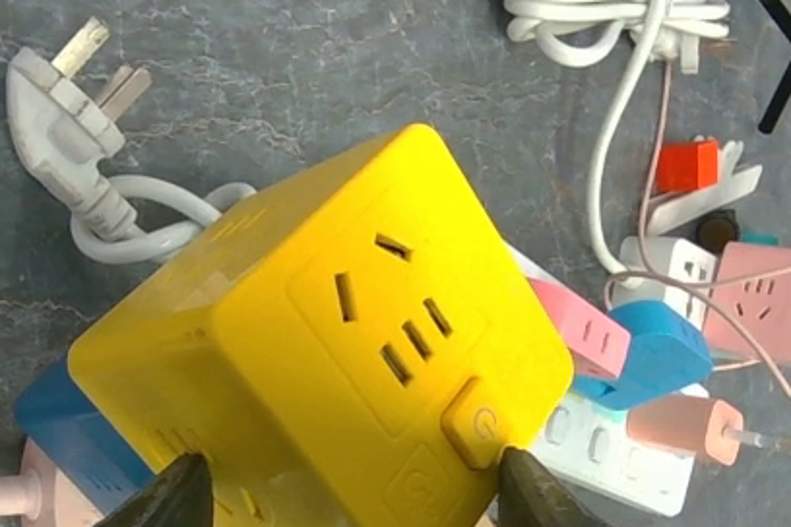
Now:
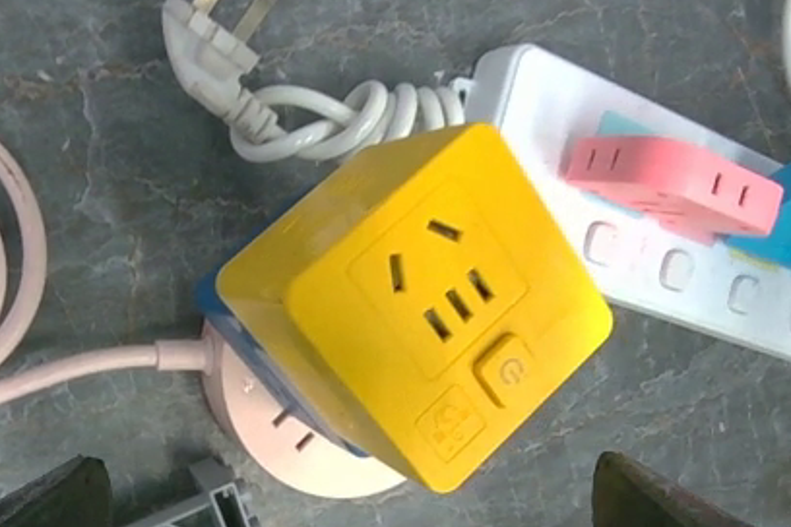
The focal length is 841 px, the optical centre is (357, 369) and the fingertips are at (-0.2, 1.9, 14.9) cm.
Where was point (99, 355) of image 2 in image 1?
out of view
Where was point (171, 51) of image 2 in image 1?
[15, 118]
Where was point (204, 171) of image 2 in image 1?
[34, 266]
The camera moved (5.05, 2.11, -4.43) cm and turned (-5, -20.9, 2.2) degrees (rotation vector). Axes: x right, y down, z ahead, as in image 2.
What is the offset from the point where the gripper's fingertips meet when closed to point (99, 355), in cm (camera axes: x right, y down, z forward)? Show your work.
Same point in image 1: out of view, so can't triangulate
Depth ≈ 27.4 cm
Right of the camera = (x − centre x) × depth / focal length = (99 − 357) × 27.4 / 841 = -8.4 cm
Down from the camera = (y − centre y) × depth / focal length = (355 − 369) × 27.4 / 841 = -0.5 cm
Offset = (right, down, depth) − fingertips = (-8.4, -0.5, 27.4) − (-0.2, 1.9, 14.9) = (-8.2, -2.4, 12.5) cm
If I closed now, would that point be between the fingertips? no
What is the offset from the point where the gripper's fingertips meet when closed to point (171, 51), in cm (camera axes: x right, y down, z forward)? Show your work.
Same point in image 1: (15, 118)
Lens distortion: small
Without the rotation = (15, 118) rotated by (5, 20.9, -2.2) degrees = (324, 65)
Disparity in x = 324 − 171 = 153 px
Pixels from centre = 324 − 357 = -33 px
Depth = (focal length × move right − pixels from centre × move ahead) / disparity = (841 × 5.05 − (-33) × (-4.43)) / 153 = (4247.05 − 146.19) / 153 = 4100.86 / 153 = 26.8 cm
Right of the camera = (x − centre x) × depth / focal length = (171 − 357) × 26.8 / 841 = -5.9 cm
Down from the camera = (y − centre y) × depth / focal length = (51 − 369) × 26.8 / 841 = -10.1 cm
Offset = (right, down, depth) − fingertips = (-5.9, -10.1, 26.8) − (-0.2, 1.9, 14.9) = (-5.7, -12.0, 11.9) cm
If I closed now, would that point be between the fingertips? no
